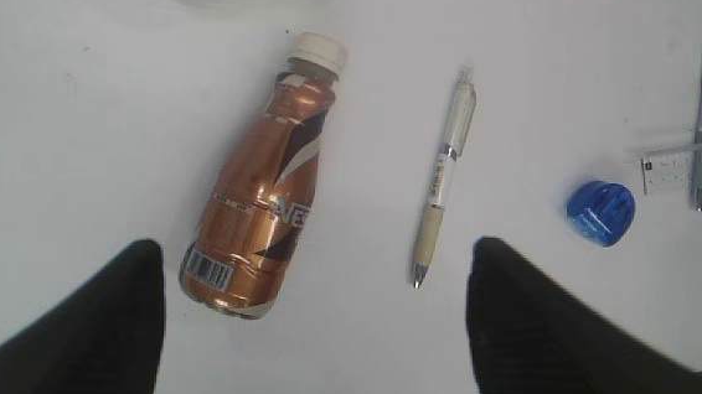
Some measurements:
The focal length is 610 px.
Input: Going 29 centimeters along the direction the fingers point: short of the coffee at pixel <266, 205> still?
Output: no
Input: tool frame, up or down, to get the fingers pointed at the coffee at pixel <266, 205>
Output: down
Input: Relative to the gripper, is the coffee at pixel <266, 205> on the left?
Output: yes
